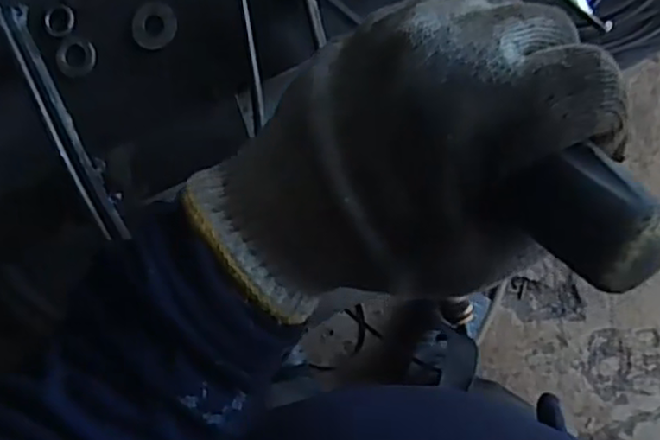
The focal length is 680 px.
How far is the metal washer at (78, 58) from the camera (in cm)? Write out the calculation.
Edges: (74, 36), (74, 79)
True size ~ 2.5 cm
Size in pixels = 79 - 36 = 43 px
Distance = focal length * true size / size in pixels = 680 * 2.5 / 43 = 39.5 cm
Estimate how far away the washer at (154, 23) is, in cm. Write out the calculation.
Edges: (155, 0), (155, 51)
True size ~ 3.0 cm
Size in pixels = 51 - 0 = 51 px
Distance = focal length * true size / size in pixels = 680 * 3.0 / 51 = 40.0 cm
